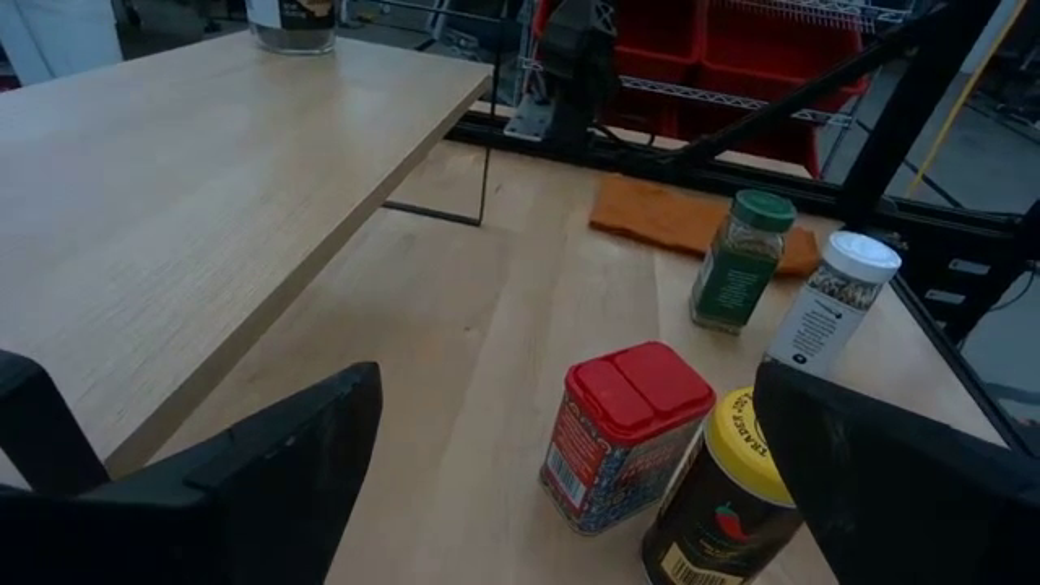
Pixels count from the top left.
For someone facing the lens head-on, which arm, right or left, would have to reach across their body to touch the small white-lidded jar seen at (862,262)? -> Right
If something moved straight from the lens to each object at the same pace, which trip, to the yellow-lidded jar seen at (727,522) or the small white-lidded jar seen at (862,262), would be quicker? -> The yellow-lidded jar
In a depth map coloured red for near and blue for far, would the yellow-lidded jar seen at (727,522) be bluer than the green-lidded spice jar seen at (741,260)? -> No
